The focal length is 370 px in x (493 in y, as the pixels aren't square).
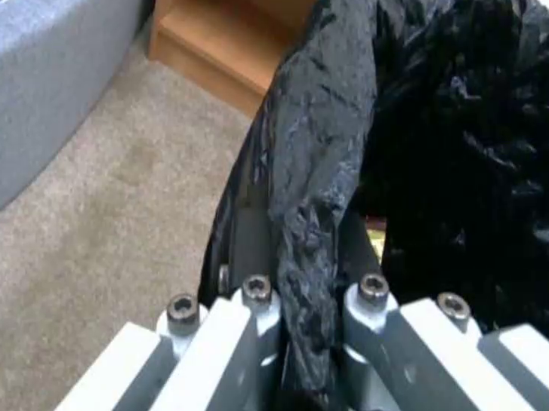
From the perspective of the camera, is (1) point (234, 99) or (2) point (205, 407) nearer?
(2) point (205, 407)

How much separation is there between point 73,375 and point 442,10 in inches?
16.76

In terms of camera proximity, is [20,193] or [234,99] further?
[234,99]

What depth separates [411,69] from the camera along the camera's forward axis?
0.164 meters

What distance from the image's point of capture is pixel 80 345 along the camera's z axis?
41.3 centimetres

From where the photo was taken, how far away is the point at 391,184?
22.7 cm

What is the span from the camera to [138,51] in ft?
2.471

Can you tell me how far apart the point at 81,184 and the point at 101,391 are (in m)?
0.524

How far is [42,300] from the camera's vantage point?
1.379 feet

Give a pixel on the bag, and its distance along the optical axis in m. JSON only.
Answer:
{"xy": [484, 121], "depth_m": 0.200}

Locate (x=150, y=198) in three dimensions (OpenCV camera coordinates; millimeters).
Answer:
(-193, -8, 567)

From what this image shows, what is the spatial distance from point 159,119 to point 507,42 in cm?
59.3

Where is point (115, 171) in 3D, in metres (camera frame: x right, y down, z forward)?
(-0.249, -0.040, 0.567)

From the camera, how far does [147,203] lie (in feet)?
1.835

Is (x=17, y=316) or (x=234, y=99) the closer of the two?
(x=17, y=316)

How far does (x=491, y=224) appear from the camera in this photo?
223 millimetres

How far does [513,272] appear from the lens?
224mm

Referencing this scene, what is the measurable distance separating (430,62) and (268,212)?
0.346ft
